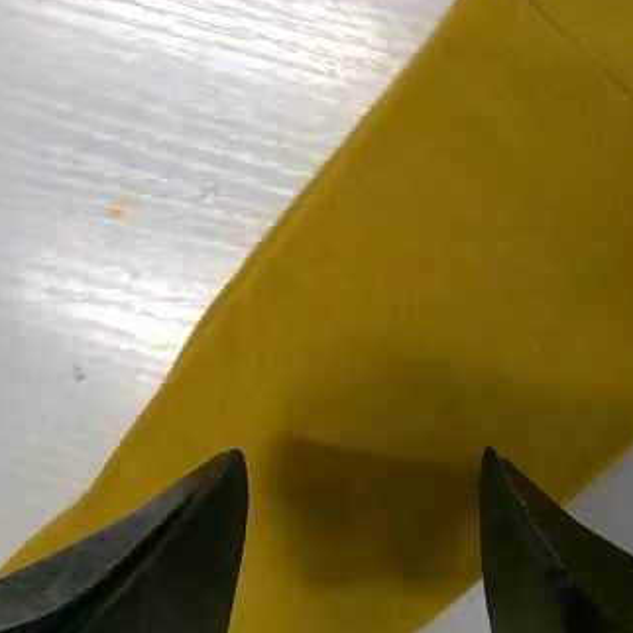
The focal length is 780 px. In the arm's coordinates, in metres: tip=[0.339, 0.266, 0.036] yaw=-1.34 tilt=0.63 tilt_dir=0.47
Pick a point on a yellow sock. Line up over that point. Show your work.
Yellow sock: pixel (596, 187)
Going straight down, the gripper lands at: (378, 443)
Gap right in the image ≈ 0.042 m
Gap up in the image ≈ 0.054 m
Image right, in the arm's axes = (cos(yaw), sin(yaw)) = (cos(-1.34), sin(-1.34)) = (0.229, -0.973)
Image up, in the arm's axes = (-sin(yaw), cos(yaw)) = (0.973, 0.229)
Move = gap right × image right + gap up × image up = 0.042 × (0.229, -0.973) + 0.054 × (0.973, 0.229) = (0.062, -0.028) m
Goal = tip + move = (0.339, 0.266) + (0.062, -0.028) = (0.401, 0.238) m
Length of the move = √(0.062² + (-0.028)²) = 0.068 m
Lined up before moving (within 0.02 m)? 0.068 ≥ 0.02, so no
